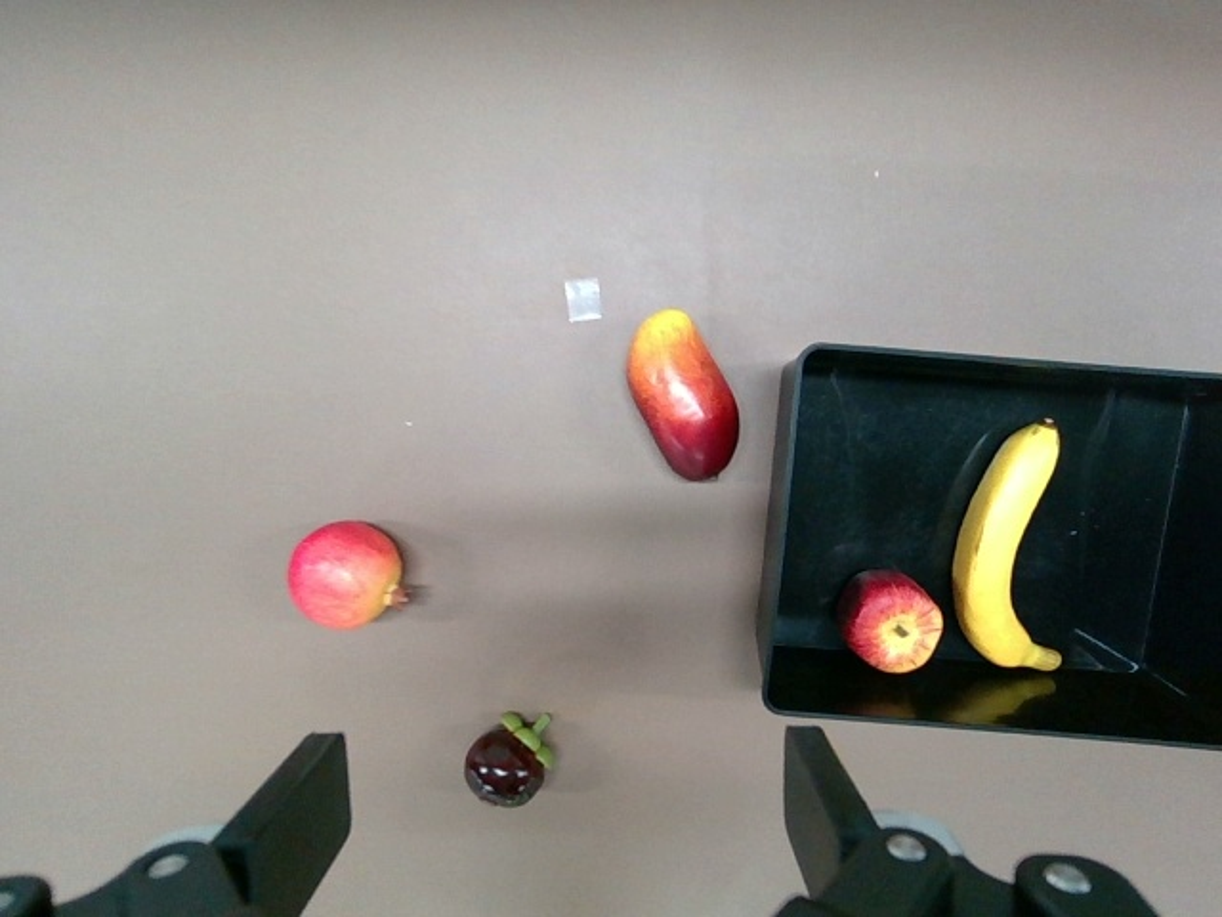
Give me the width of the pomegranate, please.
7.9 centimetres
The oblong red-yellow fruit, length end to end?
11.6 centimetres
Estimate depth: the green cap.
56.2 centimetres
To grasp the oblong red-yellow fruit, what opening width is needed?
6.2 centimetres
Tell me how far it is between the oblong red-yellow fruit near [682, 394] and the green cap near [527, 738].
28.6 centimetres
